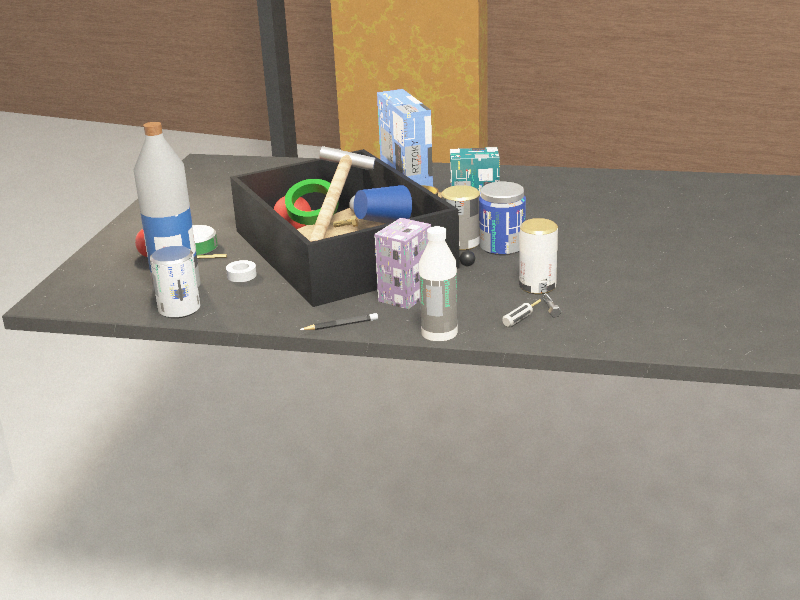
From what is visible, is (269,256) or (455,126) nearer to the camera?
(269,256)

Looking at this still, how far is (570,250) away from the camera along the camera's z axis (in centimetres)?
204.9

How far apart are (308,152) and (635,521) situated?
10.260 ft

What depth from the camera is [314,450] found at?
9.931 ft

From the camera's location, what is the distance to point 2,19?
19.361 feet

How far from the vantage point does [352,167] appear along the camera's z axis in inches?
88.77

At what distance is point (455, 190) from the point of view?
80.85 inches

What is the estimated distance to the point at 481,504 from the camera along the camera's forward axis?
9.117 ft

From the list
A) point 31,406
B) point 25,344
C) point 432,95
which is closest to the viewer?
point 31,406

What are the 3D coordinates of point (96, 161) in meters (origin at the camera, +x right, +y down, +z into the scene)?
(-1.526, -0.696, 5.342)

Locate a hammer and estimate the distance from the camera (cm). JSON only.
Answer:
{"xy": [337, 184], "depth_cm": 205.6}

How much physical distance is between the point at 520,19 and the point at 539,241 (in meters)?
3.08

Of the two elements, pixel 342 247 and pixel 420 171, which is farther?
pixel 420 171

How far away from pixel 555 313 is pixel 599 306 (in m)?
0.09

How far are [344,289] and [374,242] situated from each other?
0.10 m

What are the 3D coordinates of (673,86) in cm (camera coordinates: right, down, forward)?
(116.9, -91.2, 454.0)

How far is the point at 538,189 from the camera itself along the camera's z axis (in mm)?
2340

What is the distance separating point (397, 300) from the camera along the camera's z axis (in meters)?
1.86
